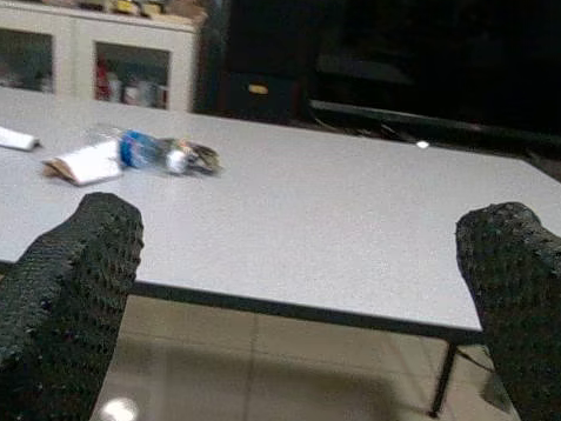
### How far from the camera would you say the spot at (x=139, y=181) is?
about 620 millimetres

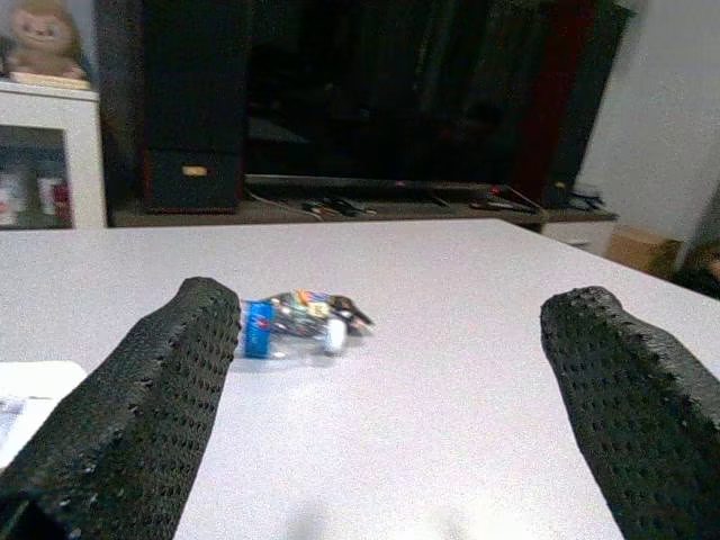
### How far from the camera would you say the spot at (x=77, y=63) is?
about 1132 millimetres

